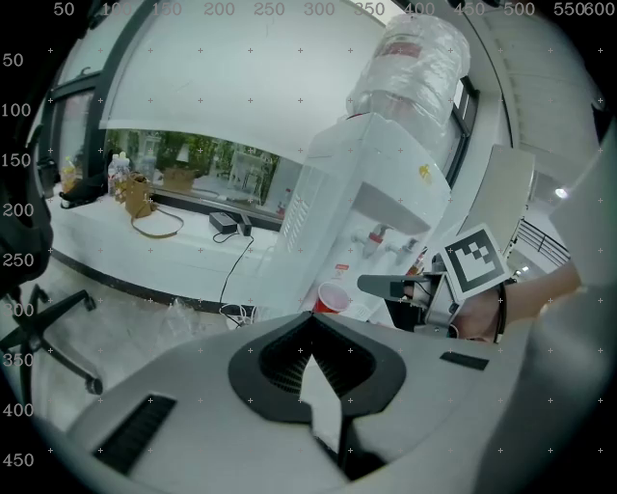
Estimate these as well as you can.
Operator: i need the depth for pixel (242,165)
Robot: 724 mm
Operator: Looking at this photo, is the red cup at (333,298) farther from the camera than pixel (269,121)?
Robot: no
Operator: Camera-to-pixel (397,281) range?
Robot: 175 mm
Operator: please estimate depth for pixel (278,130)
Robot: 612 mm
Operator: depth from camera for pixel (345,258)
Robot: 302 mm
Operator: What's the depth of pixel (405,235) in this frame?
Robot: 315 mm
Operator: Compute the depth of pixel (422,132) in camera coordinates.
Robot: 225 mm
